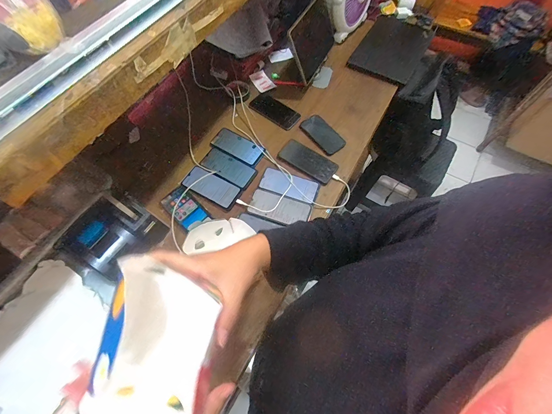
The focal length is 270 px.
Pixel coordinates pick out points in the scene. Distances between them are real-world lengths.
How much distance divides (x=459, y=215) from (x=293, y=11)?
1.020m

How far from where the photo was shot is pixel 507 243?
26.5 cm

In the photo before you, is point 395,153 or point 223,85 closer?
point 223,85

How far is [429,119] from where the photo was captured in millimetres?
1052

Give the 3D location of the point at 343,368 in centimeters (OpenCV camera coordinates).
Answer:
(8.7, 20.8, 35.3)

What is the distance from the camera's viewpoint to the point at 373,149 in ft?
3.877

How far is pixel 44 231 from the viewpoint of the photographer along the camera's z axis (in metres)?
0.623

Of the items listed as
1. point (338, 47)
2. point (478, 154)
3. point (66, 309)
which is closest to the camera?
point (66, 309)

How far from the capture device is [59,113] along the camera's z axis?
1.204 feet

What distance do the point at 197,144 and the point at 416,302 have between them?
2.247ft

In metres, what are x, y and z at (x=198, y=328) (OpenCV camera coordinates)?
(-0.092, 0.145, 0.325)

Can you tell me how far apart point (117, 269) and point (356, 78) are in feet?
2.968

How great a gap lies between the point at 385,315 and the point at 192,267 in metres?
0.247

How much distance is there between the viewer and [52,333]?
572mm

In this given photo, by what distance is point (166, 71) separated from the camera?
478mm

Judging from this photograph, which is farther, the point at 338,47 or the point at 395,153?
the point at 395,153

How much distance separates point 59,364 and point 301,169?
701mm

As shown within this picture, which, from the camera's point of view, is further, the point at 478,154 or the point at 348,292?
the point at 478,154

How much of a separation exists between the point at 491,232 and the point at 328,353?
24.0 cm

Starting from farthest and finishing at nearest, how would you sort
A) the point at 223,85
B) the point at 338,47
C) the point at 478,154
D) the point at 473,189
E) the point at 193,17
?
1. the point at 478,154
2. the point at 338,47
3. the point at 223,85
4. the point at 193,17
5. the point at 473,189

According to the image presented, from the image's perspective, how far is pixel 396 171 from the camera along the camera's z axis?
3.980 feet

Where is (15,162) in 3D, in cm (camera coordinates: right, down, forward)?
(-32.8, -5.6, 34.4)

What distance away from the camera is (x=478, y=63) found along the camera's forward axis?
1371 mm
